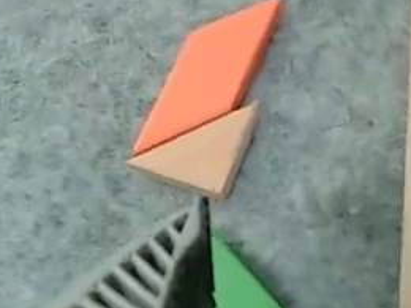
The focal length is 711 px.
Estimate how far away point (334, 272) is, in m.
0.203
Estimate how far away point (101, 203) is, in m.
0.222
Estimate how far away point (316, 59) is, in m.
0.233
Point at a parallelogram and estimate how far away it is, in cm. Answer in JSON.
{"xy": [211, 70], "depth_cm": 23.0}
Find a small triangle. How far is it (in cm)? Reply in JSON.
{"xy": [201, 156], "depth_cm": 21.9}
